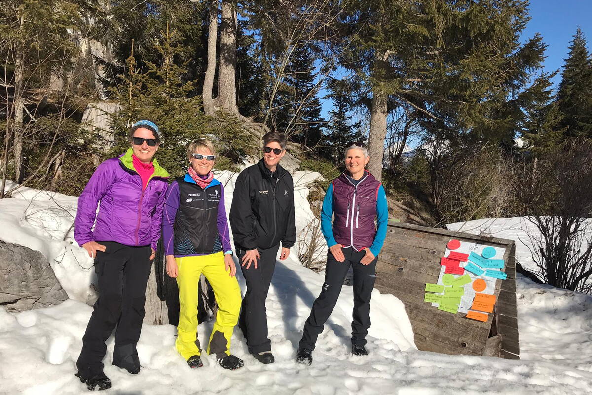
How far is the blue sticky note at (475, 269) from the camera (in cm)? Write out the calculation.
Opposite edges: (466, 264), (483, 274)
Actual span ≈ 23.3 cm
Apparent span = √((483 - 466)² + (274 - 264)²) = 20 px
Focal length ≈ 360 px
Depth = focal length × actual span / apparent span = 360 × 23.3 / 20 = 419.4 cm
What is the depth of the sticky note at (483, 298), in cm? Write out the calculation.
Opposite edges: (474, 296), (496, 300)
Actual span ≈ 25.5 cm
Apparent span = √((496 - 474)² + (300 - 296)²) = 22 px
Depth = focal length × actual span / apparent span = 360 × 25.5 / 22 = 417.3 cm
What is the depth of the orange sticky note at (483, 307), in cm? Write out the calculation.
Opposite edges: (471, 305), (493, 308)
Actual span ≈ 26.0 cm
Apparent span = √((493 - 471)² + (308 - 305)²) = 22 px
Depth = focal length × actual span / apparent span = 360 × 26.0 / 22 = 425.5 cm
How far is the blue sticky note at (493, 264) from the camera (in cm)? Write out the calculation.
Opposite edges: (484, 263), (504, 264)
Actual span ≈ 23.3 cm
Apparent span = √((504 - 484)² + (264 - 263)²) = 20 px
Depth = focal length × actual span / apparent span = 360 × 23.3 / 20 = 419.4 cm
